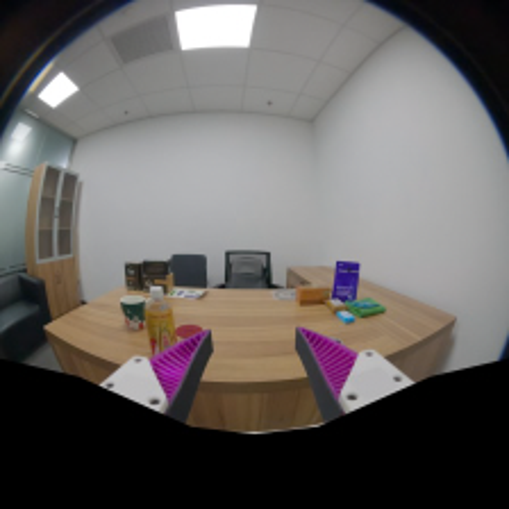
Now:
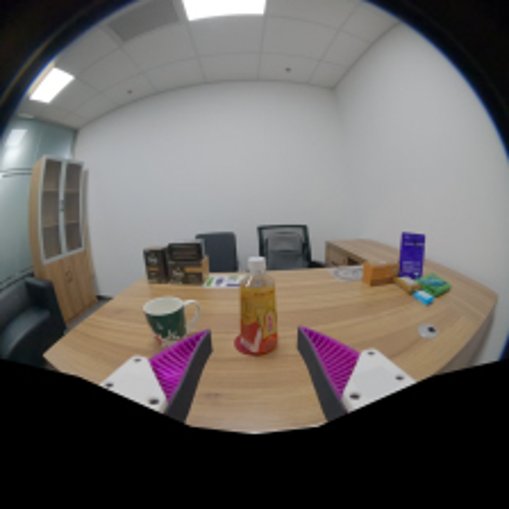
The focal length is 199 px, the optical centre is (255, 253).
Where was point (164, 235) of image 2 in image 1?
[145, 251]
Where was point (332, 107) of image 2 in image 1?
[308, 140]
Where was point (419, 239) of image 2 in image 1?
[353, 267]
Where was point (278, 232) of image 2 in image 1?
[242, 257]
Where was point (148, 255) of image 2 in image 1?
[128, 267]
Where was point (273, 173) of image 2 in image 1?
[245, 203]
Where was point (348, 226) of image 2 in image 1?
[313, 253]
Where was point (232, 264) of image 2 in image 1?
[203, 282]
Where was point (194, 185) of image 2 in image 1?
[174, 209]
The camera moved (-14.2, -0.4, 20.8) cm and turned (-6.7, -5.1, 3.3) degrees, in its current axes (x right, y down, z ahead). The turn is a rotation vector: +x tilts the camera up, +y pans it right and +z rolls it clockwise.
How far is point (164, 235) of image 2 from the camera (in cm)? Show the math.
In image 1: (145, 251)
Lens distortion: too large to triangulate
Depth by eye ≈ 188.1 cm
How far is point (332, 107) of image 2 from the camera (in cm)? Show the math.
In image 1: (308, 140)
Lens distortion: too large to triangulate
Depth by eye ≈ 172.4 cm
